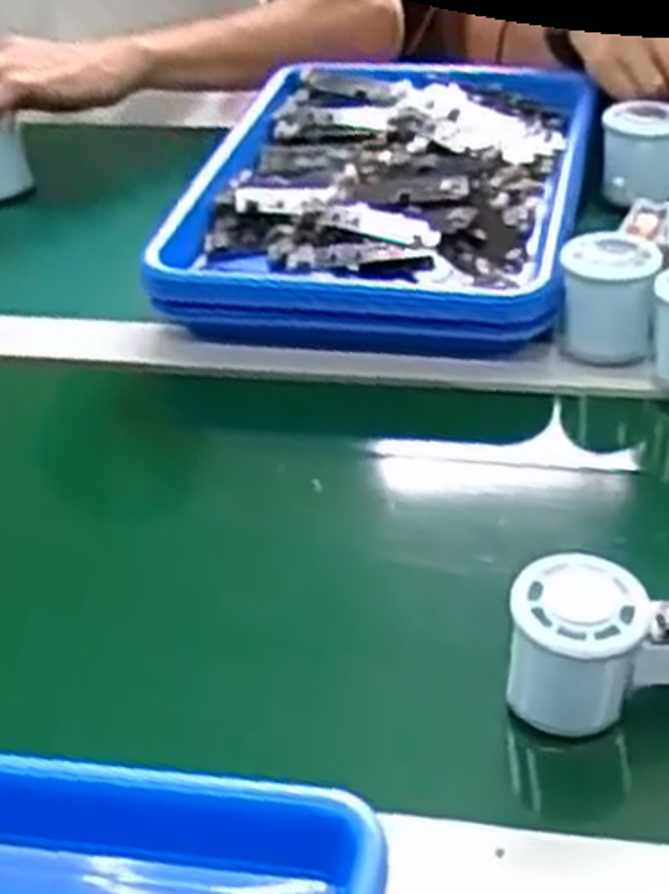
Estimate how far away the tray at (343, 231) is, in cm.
85.7
